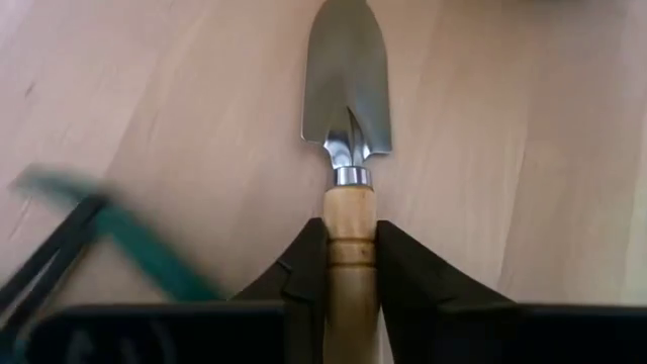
the surface at (19, 121) to the trowel near (349, 85) straight line ... 107 mm.
3D dist the surface at (103, 144) to the surface at (417, 121) ... 106 mm.
the trowel near (349, 85) depth estimate ... 114 mm.
the surface at (103, 144) camera range ... 104 mm.
the surface at (171, 151) → the surface at (376, 88) length ... 73 mm.
